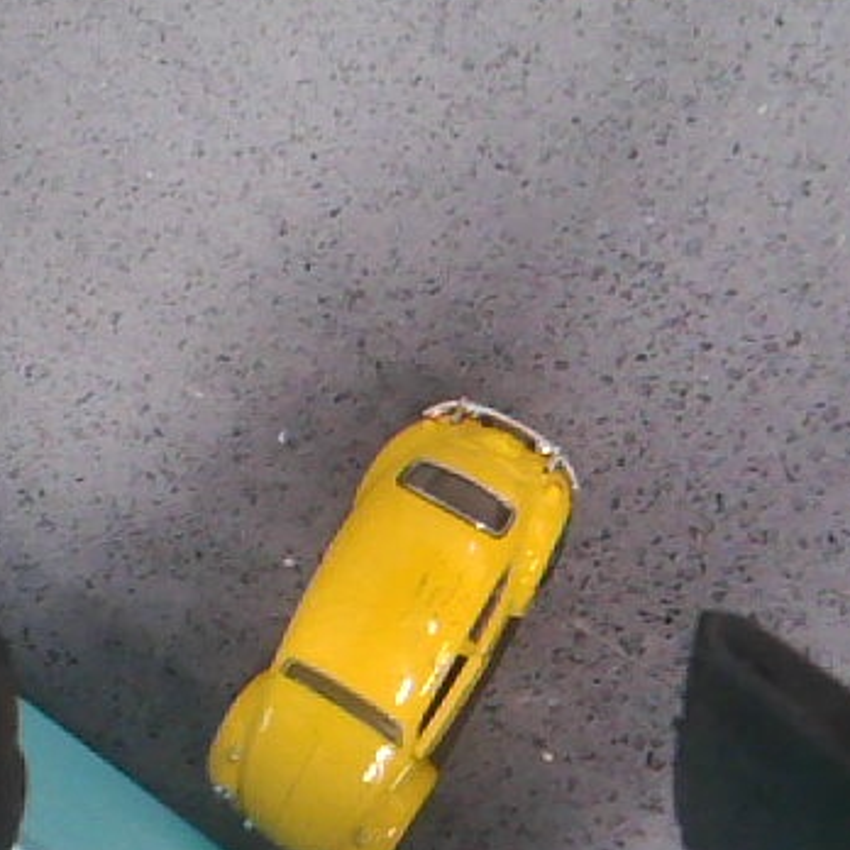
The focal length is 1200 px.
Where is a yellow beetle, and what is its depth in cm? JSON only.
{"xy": [328, 741], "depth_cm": 25.4}
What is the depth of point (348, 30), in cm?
32.2
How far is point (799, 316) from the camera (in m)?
0.283
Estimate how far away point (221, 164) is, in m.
0.321
